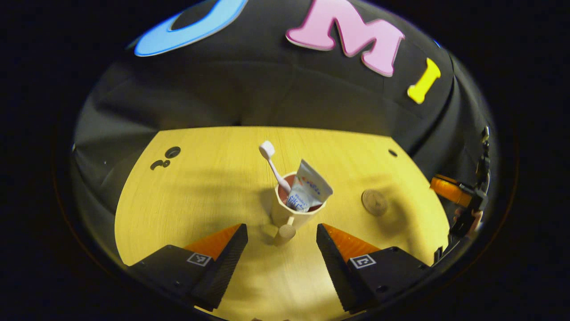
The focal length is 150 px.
what is distance of the beige cup at (291, 213) to the camera
Answer in cm. Reply in plain English.
Answer: 15.9 cm or so.
Estimate how far from the lens the wooden desktop at (205, 200) is. Answer in cm. Reply in plain English.
Answer: 24.0 cm, roughly.
Camera-to-point at (369, 115) range (cm)? Reply in plain English.
Answer: Around 43.5 cm.
What depth would a depth sensor at the camera report for the round brown coaster at (374, 202) (cm)? Reply in plain English.
Answer: Roughly 29.3 cm.
What's the as-the-crow-flies distance from the white toothpaste tube at (307, 189) to the point at (304, 92) (cm)? Reply in plain English.
Answer: It comes to 31.3 cm.
What's the depth of the white toothpaste tube at (307, 189) in this frame (cm)? Reply in plain English.
Answer: Somewhere near 15.7 cm.
